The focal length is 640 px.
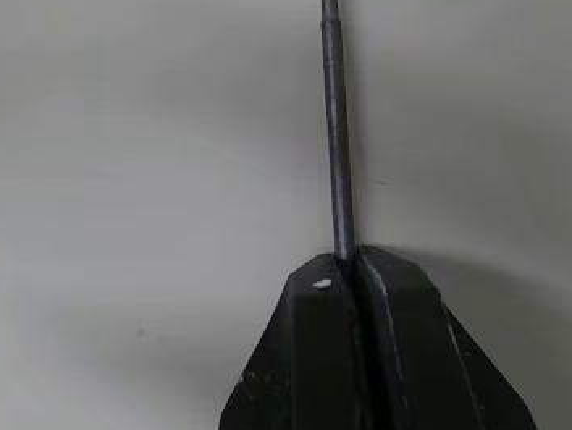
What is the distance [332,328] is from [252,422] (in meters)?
0.014

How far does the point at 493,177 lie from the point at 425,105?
0.055 ft

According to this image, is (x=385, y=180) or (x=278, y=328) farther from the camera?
(x=385, y=180)

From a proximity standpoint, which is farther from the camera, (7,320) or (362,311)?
(7,320)

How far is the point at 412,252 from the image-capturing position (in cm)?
10.9

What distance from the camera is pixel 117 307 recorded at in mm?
111

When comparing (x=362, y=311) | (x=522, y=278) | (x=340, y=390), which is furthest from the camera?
(x=522, y=278)

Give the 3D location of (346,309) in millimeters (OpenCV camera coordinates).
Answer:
(7, 11, 76)

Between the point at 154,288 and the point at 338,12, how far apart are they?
58mm

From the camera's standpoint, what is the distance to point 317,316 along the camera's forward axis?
2.93 inches

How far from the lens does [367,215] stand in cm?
10.9

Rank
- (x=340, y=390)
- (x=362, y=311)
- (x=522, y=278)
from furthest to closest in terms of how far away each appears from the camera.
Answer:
(x=522, y=278), (x=362, y=311), (x=340, y=390)

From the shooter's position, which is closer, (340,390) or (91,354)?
(340,390)

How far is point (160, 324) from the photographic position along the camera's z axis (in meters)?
0.110

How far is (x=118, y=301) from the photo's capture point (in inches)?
4.36

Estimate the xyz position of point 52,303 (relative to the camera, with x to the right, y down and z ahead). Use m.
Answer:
(-0.041, 0.016, 0.112)

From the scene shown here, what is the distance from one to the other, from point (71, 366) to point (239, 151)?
4.8cm

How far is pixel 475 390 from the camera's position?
67mm

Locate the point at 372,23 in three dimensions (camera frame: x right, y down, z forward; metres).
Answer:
(0.015, -0.033, 0.111)

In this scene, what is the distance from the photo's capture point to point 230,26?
0.368ft

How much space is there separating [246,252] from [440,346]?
0.048 m

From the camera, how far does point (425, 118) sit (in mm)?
110
